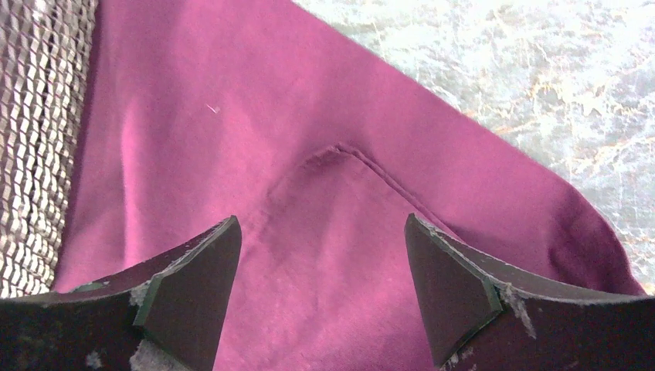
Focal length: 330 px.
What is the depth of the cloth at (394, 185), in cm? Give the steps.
Actual span: about 26.1 cm
Edge pixels: (74, 185), (568, 185)
Span in the image = 568 - 74 = 494 px
Distance from the camera = focal length * actual span / span in the image = 330 * 26.1 / 494 = 17.4 cm
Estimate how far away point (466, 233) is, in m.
0.19
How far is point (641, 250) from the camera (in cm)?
19.8
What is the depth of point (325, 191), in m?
0.18
